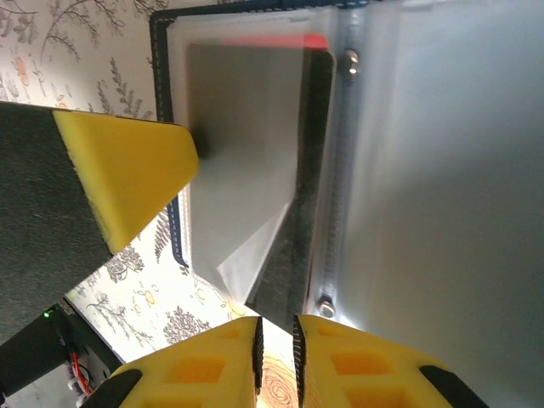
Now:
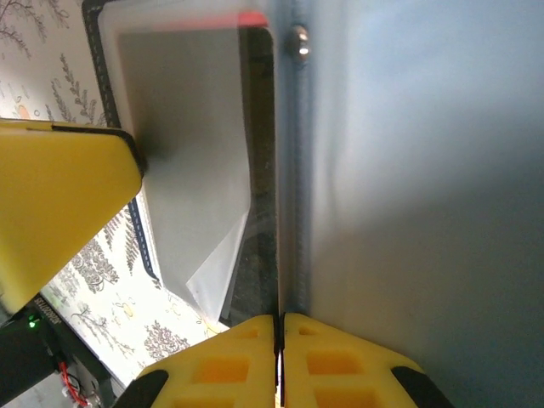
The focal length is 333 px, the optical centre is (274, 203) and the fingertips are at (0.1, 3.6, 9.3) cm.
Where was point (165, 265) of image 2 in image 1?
[198, 251]
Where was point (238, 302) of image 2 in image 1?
[266, 285]
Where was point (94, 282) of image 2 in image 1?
[117, 271]
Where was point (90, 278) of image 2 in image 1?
[113, 267]
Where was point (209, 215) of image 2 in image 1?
[251, 205]
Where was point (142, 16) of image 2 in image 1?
[214, 30]
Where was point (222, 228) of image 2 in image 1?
[262, 216]
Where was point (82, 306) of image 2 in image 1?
[100, 296]
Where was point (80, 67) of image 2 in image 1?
[129, 71]
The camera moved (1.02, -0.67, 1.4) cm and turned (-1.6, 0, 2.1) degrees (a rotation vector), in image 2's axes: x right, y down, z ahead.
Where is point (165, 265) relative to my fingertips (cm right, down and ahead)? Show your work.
In image 1: (198, 251)
Lens distortion: small
With the camera's turn undone = (198, 251) rotated by (1.6, 0, -2.1) degrees = (200, 244)
Parallax in x = 200 - 165 = 35 px
Pixels from centre = 200 - 274 = -74 px
Depth = (focal length · move right - pixels from centre · move ahead) / parallax = (333 · 1.02 - (-74) · 1.4) / 35 = (339.66 - (-103.6)) / 35 = 443.26 / 35 = 12.7 cm
Right of the camera = (x - centre x) · depth / focal length = (165 - 274) · 12.7 / 333 = -4.2 cm
Down from the camera = (y - centre y) · depth / focal length = (265 - 203) · 12.7 / 333 = 2.4 cm
From the fingertips = (right, down, depth) - fingertips = (-4.2, 2.4, 12.7) - (0.1, 3.6, 9.3) = (-4.3, -1.2, 3.4) cm
Between the fingers? no
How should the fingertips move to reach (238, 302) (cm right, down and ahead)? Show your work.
In image 1: (266, 285)
Lens distortion: small
With the camera's turn undone = (266, 285) rotated by (1.6, 0, -2.1) degrees = (269, 275)
Parallax in x = 269 - 238 = 31 px
Pixels from centre = 269 - 274 = -5 px
Depth = (focal length · move right - pixels from centre · move ahead) / parallax = (333 · 1.02 - (-5) · 1.4) / 31 = (339.66 - (-7)) / 31 = 346.66 / 31 = 11.2 cm
Right of the camera = (x - centre x) · depth / focal length = (238 - 274) · 11.2 / 333 = -1.2 cm
Down from the camera = (y - centre y) · depth / focal length = (302 - 203) · 11.2 / 333 = 3.3 cm
From the fingertips = (right, down, depth) - fingertips = (-1.2, 3.3, 11.2) - (0.1, 3.6, 9.3) = (-1.3, -0.3, 1.9) cm
Between the fingers? no
